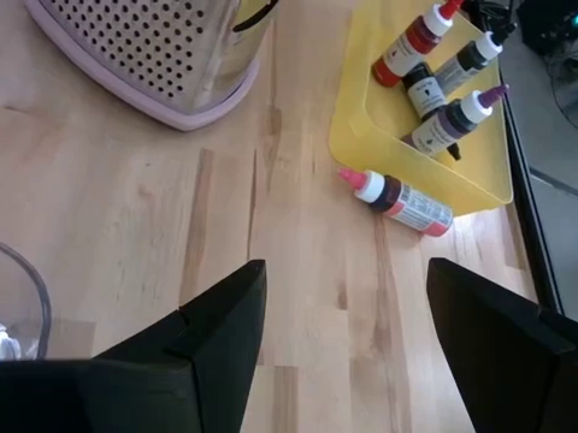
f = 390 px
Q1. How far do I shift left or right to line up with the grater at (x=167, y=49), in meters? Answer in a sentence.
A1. Lining my fingers up with the grater at (x=167, y=49) takes a sideways move of 0.102 m to the left.

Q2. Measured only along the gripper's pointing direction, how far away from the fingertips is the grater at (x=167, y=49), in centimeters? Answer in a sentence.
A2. The approach-axis offset between the TCP and the grater at (x=167, y=49) is 15.9 cm.

